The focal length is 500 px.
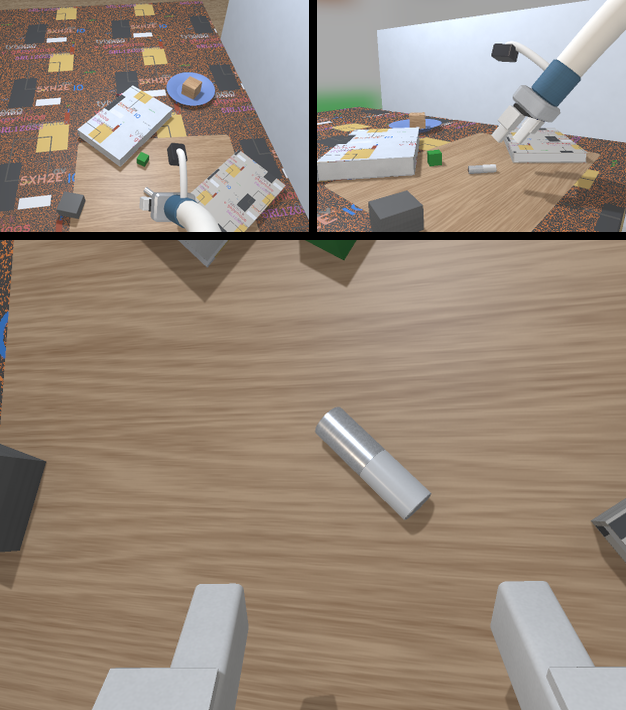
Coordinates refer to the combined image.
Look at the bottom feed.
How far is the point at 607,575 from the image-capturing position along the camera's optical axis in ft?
0.574

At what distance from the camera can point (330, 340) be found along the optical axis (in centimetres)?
21.2

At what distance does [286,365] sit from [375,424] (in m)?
0.047

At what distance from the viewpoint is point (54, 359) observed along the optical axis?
25.6 cm

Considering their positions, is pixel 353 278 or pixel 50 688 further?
pixel 50 688

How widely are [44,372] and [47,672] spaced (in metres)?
0.150

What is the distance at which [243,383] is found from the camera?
0.730 ft

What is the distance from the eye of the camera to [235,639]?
117mm

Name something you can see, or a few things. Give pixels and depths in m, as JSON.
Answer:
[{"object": "battery", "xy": [372, 462], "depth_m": 0.188}]

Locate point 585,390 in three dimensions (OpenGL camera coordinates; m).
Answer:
(0.098, 0.031, -0.181)

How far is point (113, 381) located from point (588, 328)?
20.6 cm

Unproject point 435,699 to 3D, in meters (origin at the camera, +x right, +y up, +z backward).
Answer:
(0.046, -0.085, -0.189)

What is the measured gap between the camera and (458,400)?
0.637 feet

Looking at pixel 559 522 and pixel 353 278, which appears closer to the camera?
pixel 559 522

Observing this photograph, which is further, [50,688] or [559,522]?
[50,688]

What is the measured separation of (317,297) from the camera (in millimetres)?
215

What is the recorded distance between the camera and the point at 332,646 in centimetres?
20.2

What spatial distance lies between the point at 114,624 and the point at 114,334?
5.48 inches
